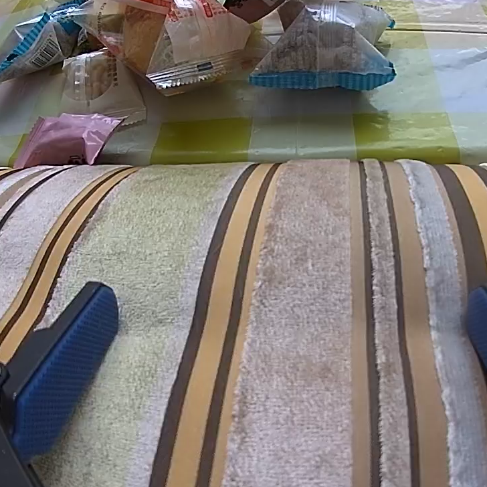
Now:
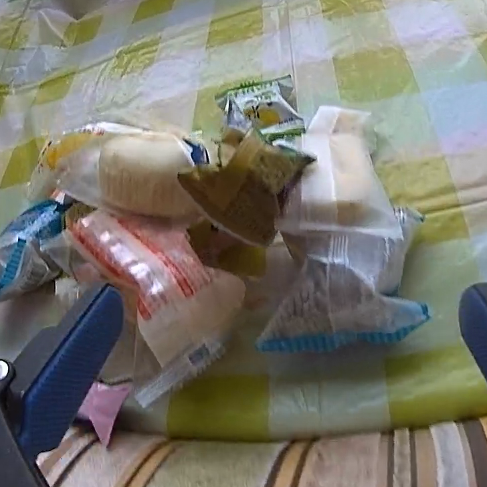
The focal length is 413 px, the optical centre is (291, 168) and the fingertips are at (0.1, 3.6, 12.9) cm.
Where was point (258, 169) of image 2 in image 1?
out of view
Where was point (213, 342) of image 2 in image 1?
[218, 62]
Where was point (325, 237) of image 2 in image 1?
out of view
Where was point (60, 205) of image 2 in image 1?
[85, 0]
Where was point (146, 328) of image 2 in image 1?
[172, 27]
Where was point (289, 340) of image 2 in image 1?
[279, 74]
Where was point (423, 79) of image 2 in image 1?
out of view
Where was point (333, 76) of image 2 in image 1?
out of view
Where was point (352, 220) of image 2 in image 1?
out of view
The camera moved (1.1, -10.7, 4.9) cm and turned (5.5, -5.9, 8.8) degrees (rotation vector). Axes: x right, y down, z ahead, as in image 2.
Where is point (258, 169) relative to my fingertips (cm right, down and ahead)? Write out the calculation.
Same point in image 1: out of view, so can't triangulate
Estimated depth ~ 16.1 cm
Right of the camera = (x - centre x) * depth / focal length = (258 - 291) * 16.1 / 413 = -1.3 cm
Down from the camera = (y - centre y) * depth / focal length = (169 - 168) * 16.1 / 413 = 0.0 cm
Offset = (right, down, depth) - fingertips = (-1.3, 0.0, 16.1) - (0.1, 3.6, 12.9) = (-1.4, -3.6, 3.2) cm
Between the fingers? no
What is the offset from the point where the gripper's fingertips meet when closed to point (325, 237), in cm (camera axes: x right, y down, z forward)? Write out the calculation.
Same point in image 1: out of view, so can't triangulate
Estimated depth ~ 17.3 cm
Right of the camera = (x - centre x) * depth / focal length = (325 - 291) * 17.3 / 413 = 1.4 cm
Down from the camera = (y - centre y) * depth / focal length = (237 - 168) * 17.3 / 413 = 2.9 cm
Offset = (right, down, depth) - fingertips = (1.4, 2.9, 17.3) - (0.1, 3.6, 12.9) = (1.3, -0.7, 4.4) cm
Between the fingers? no
